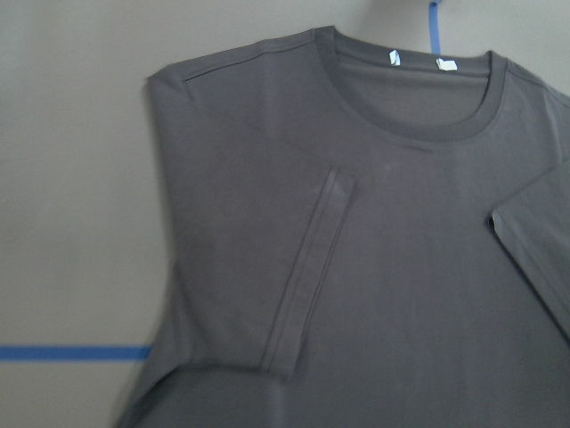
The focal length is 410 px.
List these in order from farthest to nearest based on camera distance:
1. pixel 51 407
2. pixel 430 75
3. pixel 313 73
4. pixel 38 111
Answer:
pixel 430 75 → pixel 313 73 → pixel 38 111 → pixel 51 407

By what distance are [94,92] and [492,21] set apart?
0.399 metres

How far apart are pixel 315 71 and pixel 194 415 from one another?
292mm

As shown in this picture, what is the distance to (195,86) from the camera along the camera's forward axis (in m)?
0.343

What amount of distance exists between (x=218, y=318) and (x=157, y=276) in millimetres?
53

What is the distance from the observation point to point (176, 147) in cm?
32.5

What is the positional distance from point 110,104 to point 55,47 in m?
0.065

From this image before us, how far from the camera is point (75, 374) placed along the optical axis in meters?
0.267

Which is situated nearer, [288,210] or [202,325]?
[202,325]

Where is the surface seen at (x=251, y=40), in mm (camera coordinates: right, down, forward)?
(-30, -156, 368)

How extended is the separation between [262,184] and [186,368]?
0.146 metres

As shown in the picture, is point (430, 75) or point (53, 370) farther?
point (430, 75)

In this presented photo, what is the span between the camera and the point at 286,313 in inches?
12.00

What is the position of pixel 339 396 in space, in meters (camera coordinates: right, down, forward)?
(0.039, 0.128, 0.296)

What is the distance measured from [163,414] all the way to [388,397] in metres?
0.159

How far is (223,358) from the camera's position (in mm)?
287

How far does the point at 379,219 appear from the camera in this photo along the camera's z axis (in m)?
0.343

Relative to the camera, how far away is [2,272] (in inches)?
10.82

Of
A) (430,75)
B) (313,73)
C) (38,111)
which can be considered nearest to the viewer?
(38,111)

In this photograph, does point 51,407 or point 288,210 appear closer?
point 51,407

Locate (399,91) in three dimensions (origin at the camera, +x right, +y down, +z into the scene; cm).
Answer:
(10.6, -11.6, 38.5)

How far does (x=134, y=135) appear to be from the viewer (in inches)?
12.61

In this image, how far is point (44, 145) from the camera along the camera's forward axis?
30.4 centimetres
